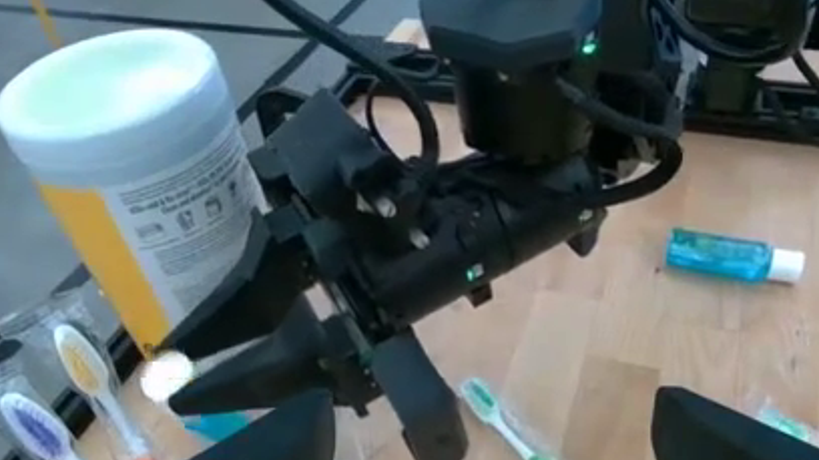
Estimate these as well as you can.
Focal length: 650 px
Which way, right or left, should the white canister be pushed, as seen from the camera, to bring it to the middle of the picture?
right

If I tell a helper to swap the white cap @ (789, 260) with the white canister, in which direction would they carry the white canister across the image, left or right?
right

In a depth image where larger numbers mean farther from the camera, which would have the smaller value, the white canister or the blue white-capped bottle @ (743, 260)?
the white canister

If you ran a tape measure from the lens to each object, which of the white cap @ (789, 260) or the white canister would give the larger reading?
the white cap

